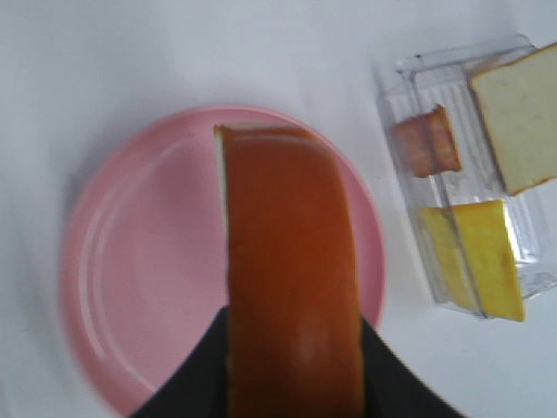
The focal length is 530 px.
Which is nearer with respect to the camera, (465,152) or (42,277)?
(42,277)

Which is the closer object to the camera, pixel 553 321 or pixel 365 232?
pixel 365 232

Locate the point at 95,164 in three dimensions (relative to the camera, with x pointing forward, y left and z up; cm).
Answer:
(32.8, 11.1, 2.7)

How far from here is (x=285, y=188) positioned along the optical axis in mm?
81

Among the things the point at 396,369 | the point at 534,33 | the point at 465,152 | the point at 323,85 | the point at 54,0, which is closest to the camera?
the point at 396,369

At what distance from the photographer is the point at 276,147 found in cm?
8.7

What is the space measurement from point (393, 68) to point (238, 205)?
379mm

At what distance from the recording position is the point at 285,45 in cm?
39.0

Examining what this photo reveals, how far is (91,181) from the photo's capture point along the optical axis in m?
0.305

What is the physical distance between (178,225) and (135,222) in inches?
1.05

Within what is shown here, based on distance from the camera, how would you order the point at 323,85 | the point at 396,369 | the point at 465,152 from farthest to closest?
the point at 465,152, the point at 323,85, the point at 396,369

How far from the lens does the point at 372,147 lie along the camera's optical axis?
0.410 metres

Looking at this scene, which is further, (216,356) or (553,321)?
(553,321)

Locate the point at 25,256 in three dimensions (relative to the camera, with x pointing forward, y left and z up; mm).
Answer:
(307, 143, -27)

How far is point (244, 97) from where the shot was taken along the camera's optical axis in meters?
0.372

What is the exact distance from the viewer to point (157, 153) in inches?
13.06

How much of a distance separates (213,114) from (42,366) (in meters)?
0.175

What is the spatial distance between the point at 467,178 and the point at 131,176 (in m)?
0.272

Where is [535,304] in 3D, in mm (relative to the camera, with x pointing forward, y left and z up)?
(460, -220, -82)

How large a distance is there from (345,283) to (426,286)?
1.169 feet

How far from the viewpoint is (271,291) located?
0.075 metres

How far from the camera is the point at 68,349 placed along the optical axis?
310 millimetres
